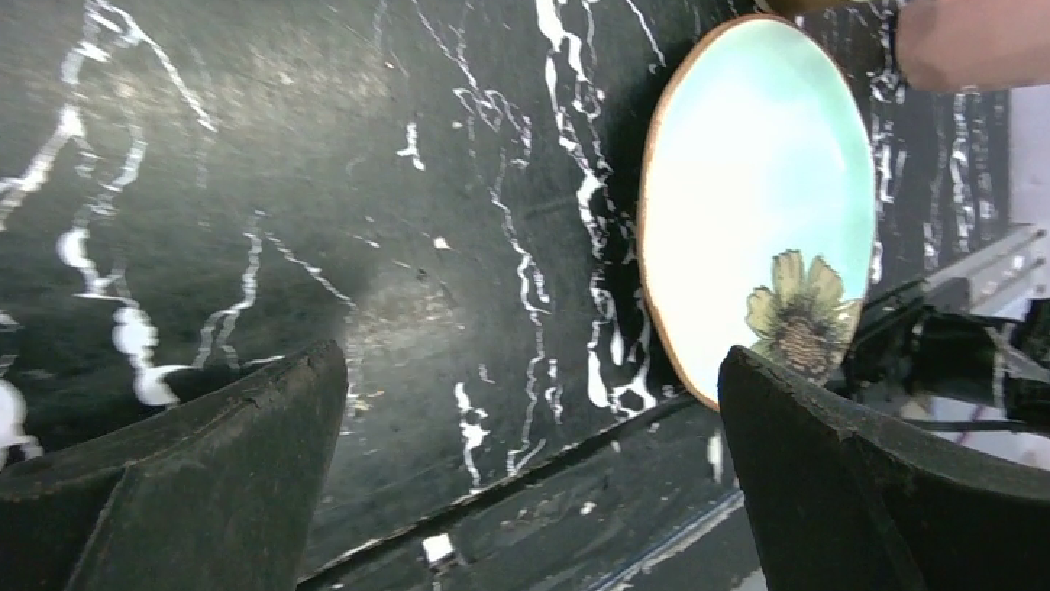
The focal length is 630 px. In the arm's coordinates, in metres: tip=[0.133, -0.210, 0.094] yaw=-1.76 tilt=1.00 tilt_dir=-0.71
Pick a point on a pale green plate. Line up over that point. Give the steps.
Pale green plate: at (758, 175)
Spot straight below the gripper: (386, 324)
Gap right in the image ~ 0.200 m
Gap up in the image ~ 0.064 m
Image right, in the arm's axes = (cos(yaw), sin(yaw)) = (cos(-1.76), sin(-1.76)) = (-0.188, -0.982)
Image up, in the arm's axes = (-sin(yaw), cos(yaw)) = (0.982, -0.188)
Move = gap right * image right + gap up * image up = 0.200 * (-0.188, -0.982) + 0.064 * (0.982, -0.188) = (0.025, -0.208) m
New position = tip + move = (0.133, -0.210) + (0.025, -0.208) = (0.158, -0.418) m
Length of the move = sqrt(0.025**2 + (-0.208)**2) = 0.209 m
Lined up before the move (within 0.02 m)? 0.209 >= 0.02, so no
